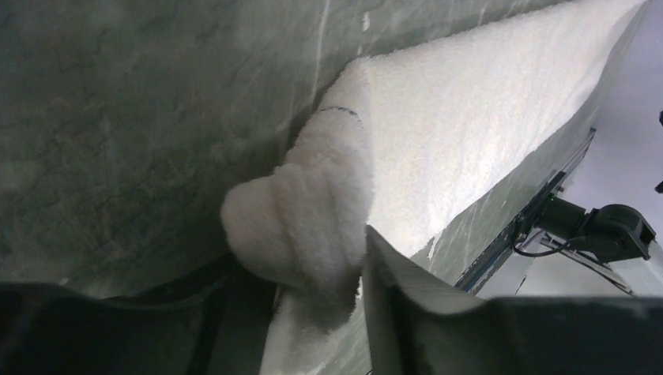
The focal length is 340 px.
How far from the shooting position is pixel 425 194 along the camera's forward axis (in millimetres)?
230

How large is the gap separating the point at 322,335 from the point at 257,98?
90 millimetres

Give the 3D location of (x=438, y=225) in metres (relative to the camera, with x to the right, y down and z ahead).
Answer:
(0.087, 0.031, 0.275)

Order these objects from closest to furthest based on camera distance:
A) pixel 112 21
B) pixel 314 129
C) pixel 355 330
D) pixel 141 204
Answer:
pixel 112 21 < pixel 141 204 < pixel 314 129 < pixel 355 330

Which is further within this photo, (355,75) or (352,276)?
(355,75)

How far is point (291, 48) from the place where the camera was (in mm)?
118

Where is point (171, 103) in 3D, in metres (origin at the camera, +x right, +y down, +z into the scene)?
(-0.046, -0.024, 0.098)

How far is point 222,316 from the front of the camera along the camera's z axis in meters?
0.071

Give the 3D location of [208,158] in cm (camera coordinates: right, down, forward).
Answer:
(-4.1, -1.0, 11.3)

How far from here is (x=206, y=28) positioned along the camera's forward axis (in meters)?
0.096

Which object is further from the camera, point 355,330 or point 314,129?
point 355,330

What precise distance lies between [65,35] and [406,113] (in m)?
0.135

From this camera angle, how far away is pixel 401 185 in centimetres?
20.0

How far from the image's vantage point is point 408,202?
216 millimetres

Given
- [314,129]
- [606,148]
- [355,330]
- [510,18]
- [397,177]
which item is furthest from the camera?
[606,148]

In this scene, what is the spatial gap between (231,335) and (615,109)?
893 millimetres

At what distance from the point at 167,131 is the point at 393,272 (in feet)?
0.250

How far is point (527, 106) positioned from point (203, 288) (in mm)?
311

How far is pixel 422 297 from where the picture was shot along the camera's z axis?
7.0cm

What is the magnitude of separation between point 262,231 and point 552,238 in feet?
2.266

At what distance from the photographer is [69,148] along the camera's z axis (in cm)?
8.5

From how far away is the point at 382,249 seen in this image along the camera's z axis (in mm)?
109

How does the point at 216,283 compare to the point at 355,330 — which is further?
the point at 355,330
